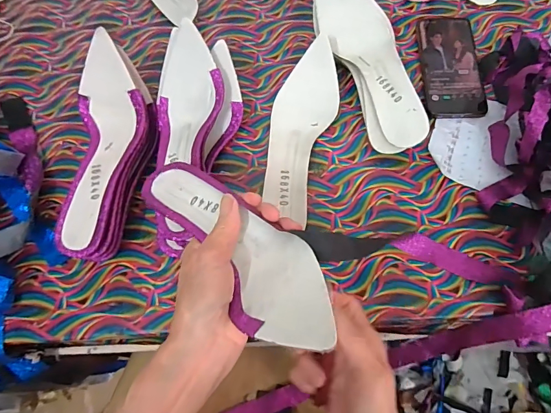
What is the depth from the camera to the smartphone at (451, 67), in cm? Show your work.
Edges: (445, 17), (457, 117)
Real size across the line of sight ≈ 13.6 cm
Size in pixels = √((457 − 445)² + (117 − 17)²) = 101 px
Focal length ≈ 370 px
Distance = focal length × real size / size in pixels = 370 × 13.6 / 101 = 49.8 cm
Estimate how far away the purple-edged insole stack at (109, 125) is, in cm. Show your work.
Edges: (106, 31), (70, 256)
Real size across the line of sight ≈ 26.0 cm
Size in pixels = √((106 − 70)² + (256 − 31)²) = 228 px
Distance = focal length × real size / size in pixels = 370 × 26.0 / 228 = 42.2 cm
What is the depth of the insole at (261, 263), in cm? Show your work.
Edges: (186, 163), (322, 352)
Real size across the line of sight ≈ 19.4 cm
Size in pixels = √((322 − 186)² + (352 − 163)²) = 233 px
Distance = focal length × real size / size in pixels = 370 × 19.4 / 233 = 30.8 cm
